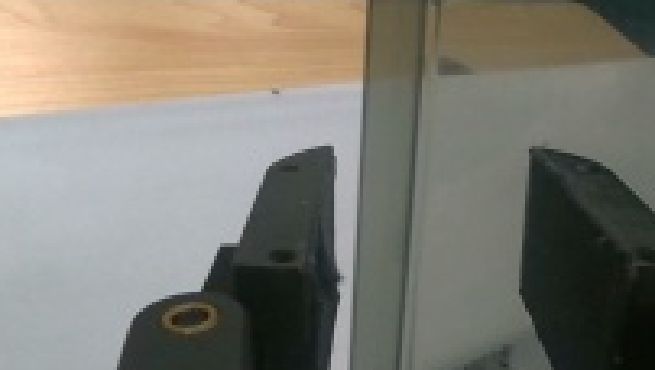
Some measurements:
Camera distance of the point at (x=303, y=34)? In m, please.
0.394 m
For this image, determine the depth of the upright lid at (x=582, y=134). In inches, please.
6.2 in
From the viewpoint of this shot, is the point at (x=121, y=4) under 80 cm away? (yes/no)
yes
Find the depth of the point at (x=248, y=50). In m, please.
0.360 m
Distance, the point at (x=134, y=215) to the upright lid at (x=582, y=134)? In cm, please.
13.9 cm
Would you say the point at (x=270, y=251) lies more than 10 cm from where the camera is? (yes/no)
no
